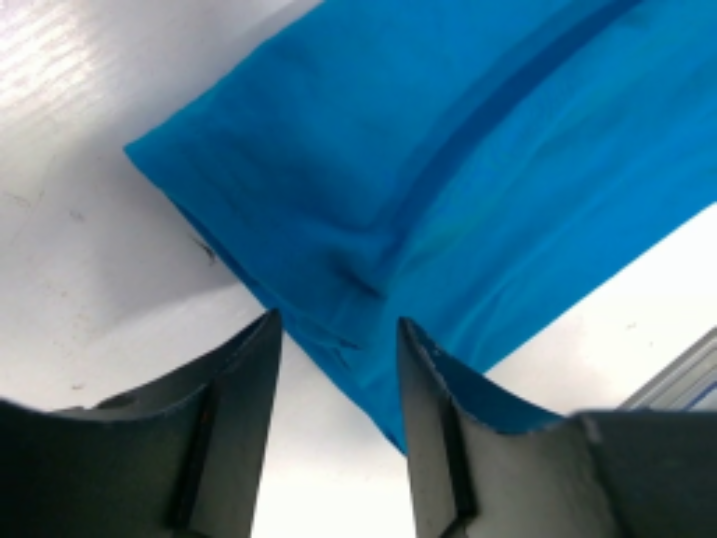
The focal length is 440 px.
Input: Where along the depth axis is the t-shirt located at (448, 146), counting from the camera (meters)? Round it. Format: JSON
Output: {"value_m": 0.16}
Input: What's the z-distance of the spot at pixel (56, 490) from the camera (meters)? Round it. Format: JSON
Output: {"value_m": 0.04}
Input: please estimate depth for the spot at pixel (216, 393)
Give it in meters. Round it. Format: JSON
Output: {"value_m": 0.08}
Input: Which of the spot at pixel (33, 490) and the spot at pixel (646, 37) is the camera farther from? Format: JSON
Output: {"value": "spot at pixel (646, 37)"}
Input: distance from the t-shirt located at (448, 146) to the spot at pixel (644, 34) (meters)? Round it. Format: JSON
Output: {"value_m": 0.09}
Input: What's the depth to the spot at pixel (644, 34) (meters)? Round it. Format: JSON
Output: {"value_m": 0.17}
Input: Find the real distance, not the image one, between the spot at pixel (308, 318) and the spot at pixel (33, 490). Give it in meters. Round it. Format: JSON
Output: {"value_m": 0.13}
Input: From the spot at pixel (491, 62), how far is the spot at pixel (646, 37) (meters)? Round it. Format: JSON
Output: {"value_m": 0.07}
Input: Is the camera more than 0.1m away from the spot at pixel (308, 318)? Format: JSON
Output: {"value": true}
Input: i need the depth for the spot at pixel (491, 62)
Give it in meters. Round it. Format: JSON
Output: {"value_m": 0.15}
